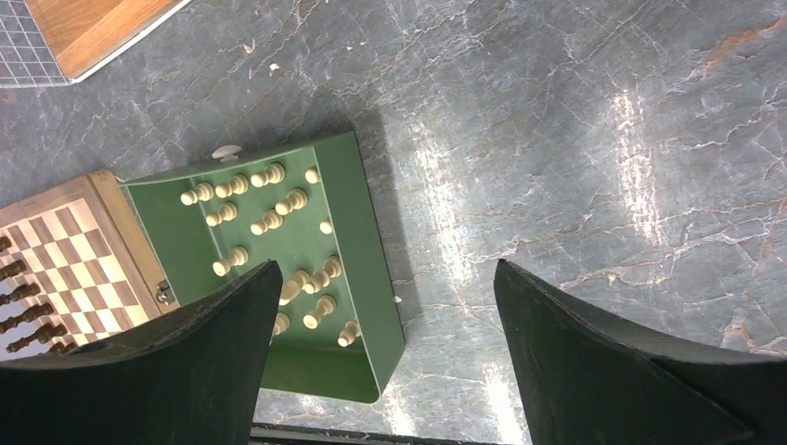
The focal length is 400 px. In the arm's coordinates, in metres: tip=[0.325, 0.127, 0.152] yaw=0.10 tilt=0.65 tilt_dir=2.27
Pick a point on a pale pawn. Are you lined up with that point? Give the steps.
Pale pawn: pixel (326, 303)
Where the gripper would land if lowered vertically: (469, 181)
Error right in the image: about -0.118 m
Error up in the image: about -0.120 m
Image right, in the arm's axes = (cos(yaw), sin(yaw)) = (cos(0.10), sin(0.10)) = (0.995, 0.100)
Image up, in the arm's axes = (-sin(yaw), cos(yaw)) = (-0.100, 0.995)
Move = error right * image right + error up * image up = -0.118 * (0.995, 0.100) + (-0.120) * (-0.100, 0.995) = (-0.105, -0.131) m
Target = tip + move = (0.325, 0.127) + (-0.105, -0.131) = (0.220, -0.004) m
Length of the move = sqrt((-0.105)^2 + (-0.131)^2) = 0.168 m
Lined up (within 0.02 m)? 0.168 >= 0.02, so no
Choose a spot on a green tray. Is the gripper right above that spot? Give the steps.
Green tray: pixel (318, 368)
Where the gripper would land if lowered vertically: (469, 181)
Error right in the image: about -0.117 m
Error up in the image: about -0.176 m
Image right, in the arm's axes = (cos(yaw), sin(yaw)) = (cos(0.10), sin(0.10)) = (0.995, 0.100)
Image up, in the arm's axes = (-sin(yaw), cos(yaw)) = (-0.100, 0.995)
Move = error right * image right + error up * image up = -0.117 * (0.995, 0.100) + (-0.176) * (-0.100, 0.995) = (-0.099, -0.187) m
Target = tip + move = (0.325, 0.127) + (-0.099, -0.187) = (0.226, -0.060) m
Length of the move = sqrt((-0.099)^2 + (-0.187)^2) = 0.212 m
Lined up (within 0.02 m)? 0.212 >= 0.02, so no
